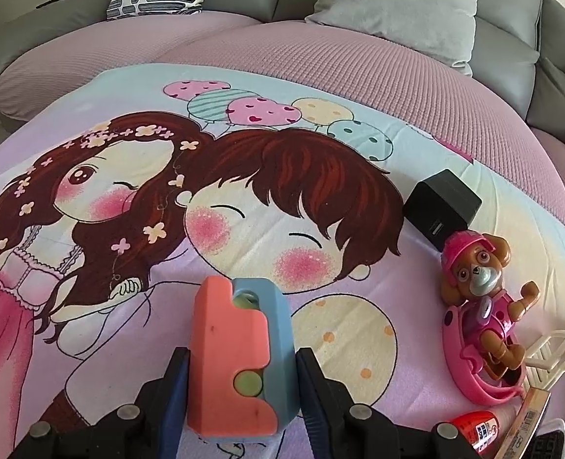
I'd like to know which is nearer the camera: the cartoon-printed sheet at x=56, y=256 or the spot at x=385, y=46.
The cartoon-printed sheet at x=56, y=256.

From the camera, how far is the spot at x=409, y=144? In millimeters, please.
256 millimeters.

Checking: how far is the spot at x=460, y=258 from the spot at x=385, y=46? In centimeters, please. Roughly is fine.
56 centimeters.

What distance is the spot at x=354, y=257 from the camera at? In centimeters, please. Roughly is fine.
16 centimeters.

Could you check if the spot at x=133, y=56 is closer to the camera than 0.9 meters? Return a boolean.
True

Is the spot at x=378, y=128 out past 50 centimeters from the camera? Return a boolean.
False

